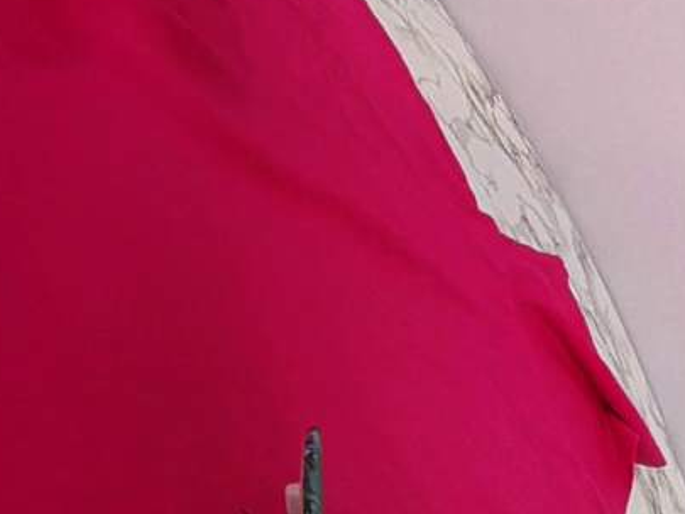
1. please estimate depth for the point at (580, 279)
[cm]
46.4
2. Which of the point at (154, 44) and the point at (90, 171) is at the front, depth-wise?
point at (90, 171)
3. The point at (58, 139) is how far from the camera, in cm?
17.9
4. How far into the scene is the point at (222, 235), counting from the camera, in cm?
20.9
